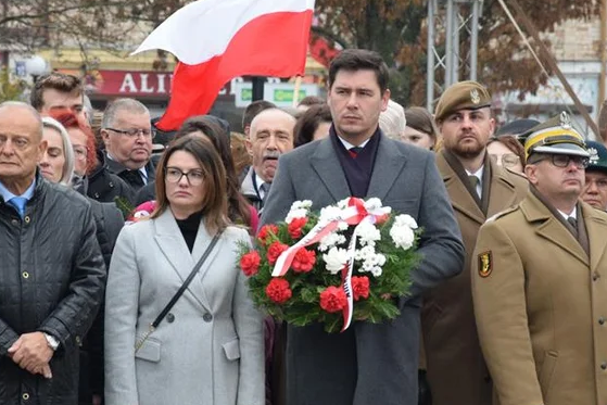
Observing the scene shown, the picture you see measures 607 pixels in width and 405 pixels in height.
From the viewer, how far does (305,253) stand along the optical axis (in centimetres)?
1106

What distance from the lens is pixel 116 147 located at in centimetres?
1571

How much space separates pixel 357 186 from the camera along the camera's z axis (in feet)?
39.4

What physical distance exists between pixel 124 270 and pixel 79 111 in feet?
11.5

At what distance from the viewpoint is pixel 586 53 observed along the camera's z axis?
79.3 meters

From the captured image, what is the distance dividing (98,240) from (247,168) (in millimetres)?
3018

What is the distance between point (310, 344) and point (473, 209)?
1272mm

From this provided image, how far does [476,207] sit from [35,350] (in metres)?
2.55

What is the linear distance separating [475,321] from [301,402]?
960 millimetres

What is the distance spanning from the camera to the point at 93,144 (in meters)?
14.7

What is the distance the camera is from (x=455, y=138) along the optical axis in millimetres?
12719

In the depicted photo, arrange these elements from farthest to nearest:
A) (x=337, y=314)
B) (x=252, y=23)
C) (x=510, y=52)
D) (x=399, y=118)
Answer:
(x=510, y=52) → (x=252, y=23) → (x=399, y=118) → (x=337, y=314)

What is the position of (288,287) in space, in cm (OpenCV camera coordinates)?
(-6, 34, 1107)

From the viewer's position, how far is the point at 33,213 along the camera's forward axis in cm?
1136

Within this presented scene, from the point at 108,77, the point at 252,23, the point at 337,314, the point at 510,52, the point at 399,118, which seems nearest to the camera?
the point at 337,314

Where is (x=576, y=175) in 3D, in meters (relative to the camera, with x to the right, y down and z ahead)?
(1.16, -0.12, 11.85)

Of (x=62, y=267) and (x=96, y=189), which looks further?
(x=96, y=189)

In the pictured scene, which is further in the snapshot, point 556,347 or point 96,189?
point 96,189

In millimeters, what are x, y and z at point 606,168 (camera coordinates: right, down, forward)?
(1490, -166, 13665)

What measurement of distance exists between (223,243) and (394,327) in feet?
2.73

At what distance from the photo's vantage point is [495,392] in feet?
38.5

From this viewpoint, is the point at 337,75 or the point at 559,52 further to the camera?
the point at 559,52

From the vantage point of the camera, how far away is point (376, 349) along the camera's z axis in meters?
11.5
